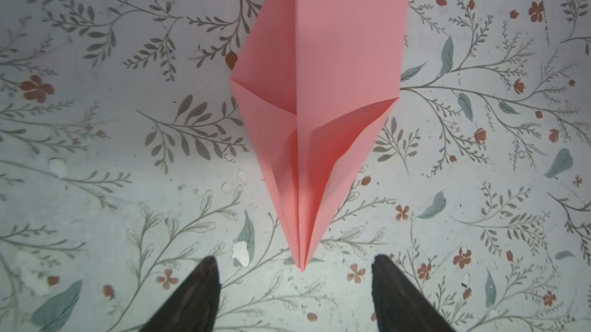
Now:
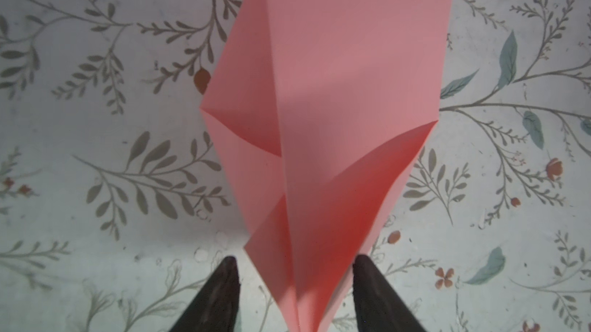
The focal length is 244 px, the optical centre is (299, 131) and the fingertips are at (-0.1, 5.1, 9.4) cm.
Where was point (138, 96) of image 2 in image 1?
[185, 69]
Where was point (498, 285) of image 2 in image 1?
[441, 219]
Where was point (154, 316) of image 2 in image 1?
[190, 232]
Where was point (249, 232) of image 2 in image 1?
[263, 170]
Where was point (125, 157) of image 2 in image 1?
[174, 112]
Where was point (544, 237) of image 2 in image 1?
[473, 186]
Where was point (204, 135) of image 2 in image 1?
[231, 99]
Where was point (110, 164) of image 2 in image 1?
[163, 117]
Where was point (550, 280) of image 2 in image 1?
[478, 218]
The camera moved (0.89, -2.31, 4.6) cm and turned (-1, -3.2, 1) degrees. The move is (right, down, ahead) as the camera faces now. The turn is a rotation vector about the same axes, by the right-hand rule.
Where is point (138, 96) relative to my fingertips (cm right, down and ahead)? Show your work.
Same point in image 1: (185, 69)
Lens distortion: small
With the camera's turn undone = (185, 69) rotated by (1, 3.2, -1) degrees = (200, 68)
Parallax in x = 200 - 138 = 62 px
Pixels from centre = 200 - 299 = -99 px
Depth = (focal length · move right - pixels from centre · move ahead) / parallax = (244 · 0.89 - (-99) · 4.6) / 62 = (217.16 - (-455.4)) / 62 = 672.56 / 62 = 10.8 cm
Right of the camera ≈ -7.1 cm
Down from the camera ≈ -1.4 cm
Offset = (right, down, depth) - fingertips = (-7.1, -1.4, 10.8) - (-0.1, 5.1, 9.4) = (-7.0, -6.5, 1.4) cm
Between the fingers? no
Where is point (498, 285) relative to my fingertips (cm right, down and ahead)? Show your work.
Same point in image 1: (441, 219)
Lens distortion: small
With the camera's turn undone = (441, 219) rotated by (1, 3.2, -1) degrees = (460, 215)
Parallax in y = 215 - 285 = -70 px
Pixels from centre = 215 - 131 = 84 px
Depth = (focal length · move down - pixels from centre · move ahead) / parallax = (244 · (-2.31) - 84 · 4.6) / (-70) = (-563.64 - 386.4) / (-70) = -950.04 / (-70) = 13.6 cm
Right of the camera ≈ 11.3 cm
Down from the camera ≈ 8.1 cm
Offset = (right, down, depth) - fingertips = (11.3, 8.1, 13.6) - (-0.1, 5.1, 9.4) = (11.4, 3.0, 4.2) cm
Between the fingers? no
